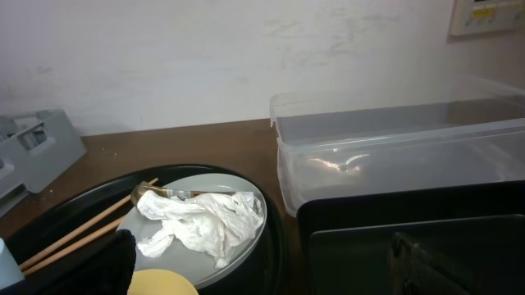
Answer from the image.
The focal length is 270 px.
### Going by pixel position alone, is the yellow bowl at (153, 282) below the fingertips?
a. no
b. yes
b

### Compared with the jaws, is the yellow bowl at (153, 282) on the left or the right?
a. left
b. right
a

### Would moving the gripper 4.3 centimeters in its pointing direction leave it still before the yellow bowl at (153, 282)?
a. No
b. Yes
b

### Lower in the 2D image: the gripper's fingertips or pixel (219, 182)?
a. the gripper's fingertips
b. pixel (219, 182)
a

